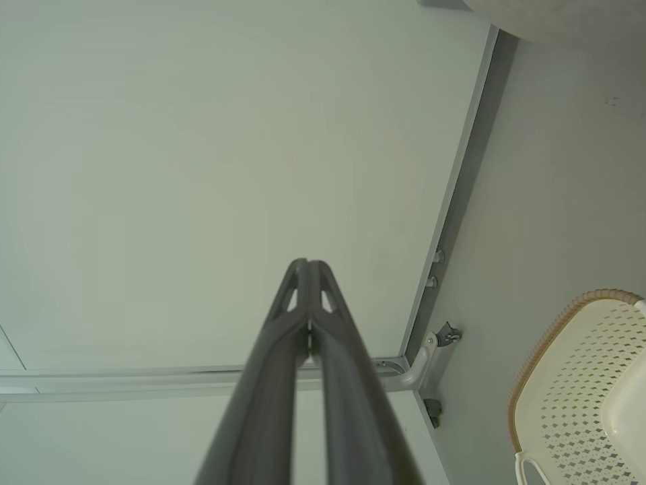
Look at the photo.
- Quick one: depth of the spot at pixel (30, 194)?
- 65.7 cm.
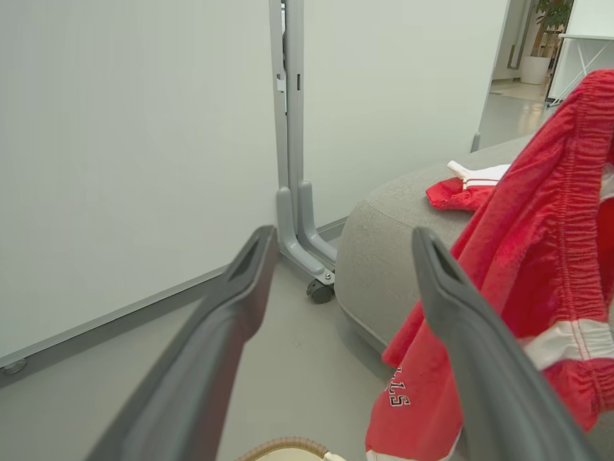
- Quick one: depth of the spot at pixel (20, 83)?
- 47.7 cm.
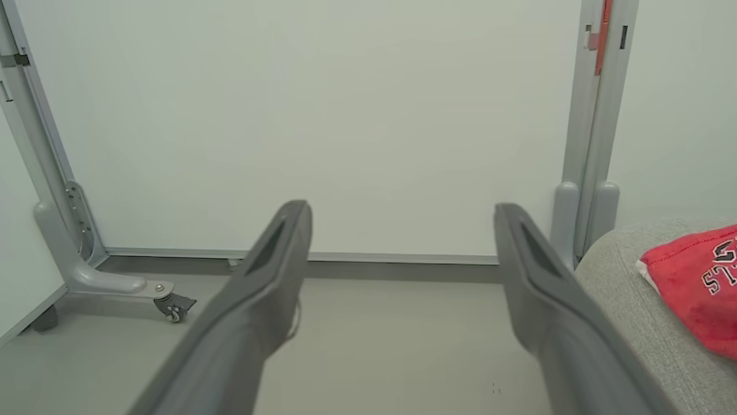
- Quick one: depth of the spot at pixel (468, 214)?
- 84.3 cm.
